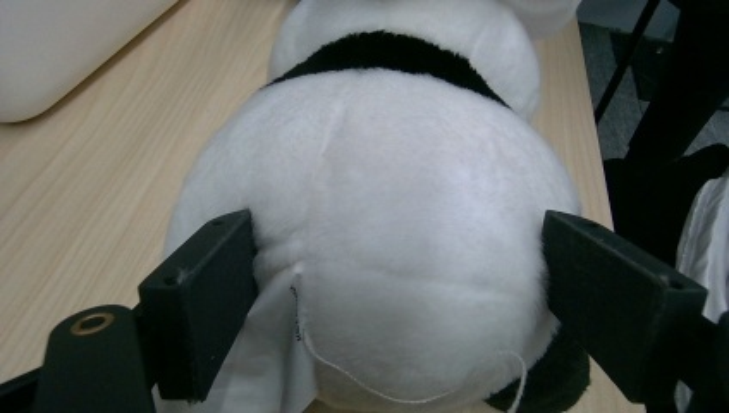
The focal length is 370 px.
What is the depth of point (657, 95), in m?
0.422
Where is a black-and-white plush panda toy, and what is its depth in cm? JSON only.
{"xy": [385, 162], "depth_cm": 8.9}
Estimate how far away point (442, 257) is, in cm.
8.3
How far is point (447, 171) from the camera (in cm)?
8.9
